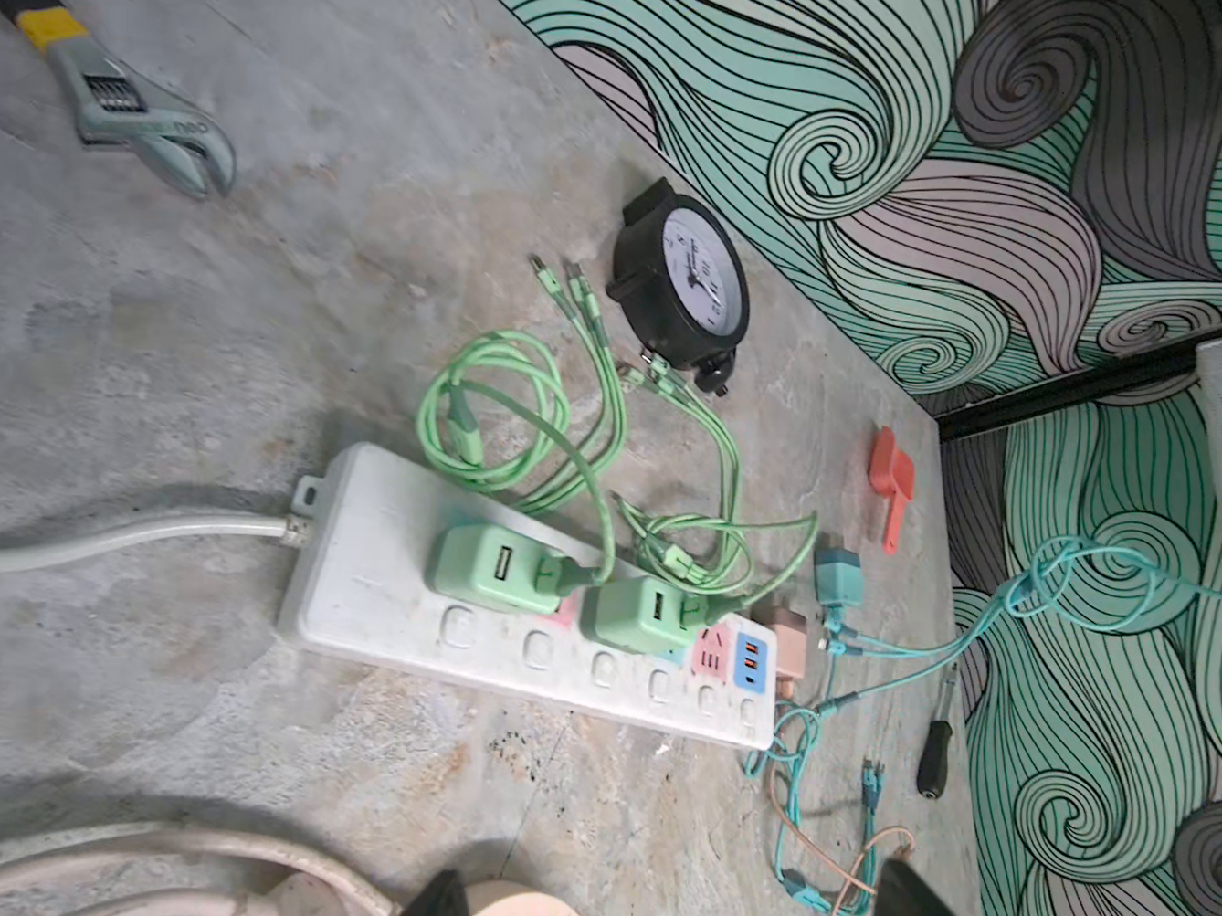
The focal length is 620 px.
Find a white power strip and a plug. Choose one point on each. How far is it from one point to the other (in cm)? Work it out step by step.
White power strip: pixel (362, 610), depth ≈ 23.8 cm
Plug: pixel (489, 561), depth ≈ 23.1 cm
Offset across the image ≈ 5.4 cm
Depth offset = 23.8 − 23.1 = 0.7 cm
Distance = √(offset across the image² + depth offset²) = √(5.4² + 0.7²) = 5.4 cm
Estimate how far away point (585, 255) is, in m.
0.407
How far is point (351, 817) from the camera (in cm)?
25.1
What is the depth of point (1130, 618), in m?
0.731
